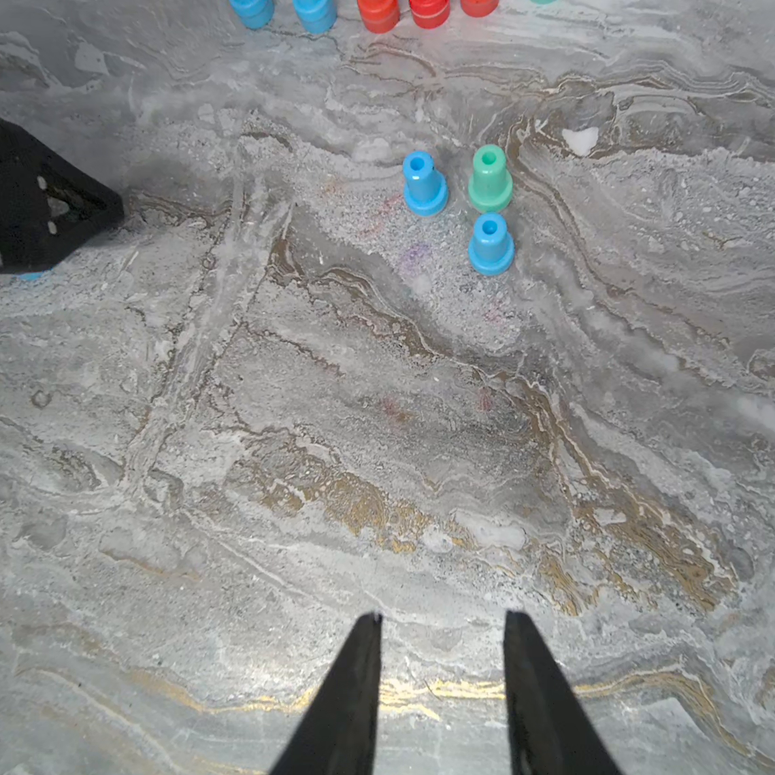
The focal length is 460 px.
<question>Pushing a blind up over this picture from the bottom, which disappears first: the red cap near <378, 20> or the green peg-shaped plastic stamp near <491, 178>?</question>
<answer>the green peg-shaped plastic stamp</answer>
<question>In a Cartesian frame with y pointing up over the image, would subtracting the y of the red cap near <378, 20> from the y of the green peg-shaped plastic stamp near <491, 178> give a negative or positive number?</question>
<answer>negative</answer>
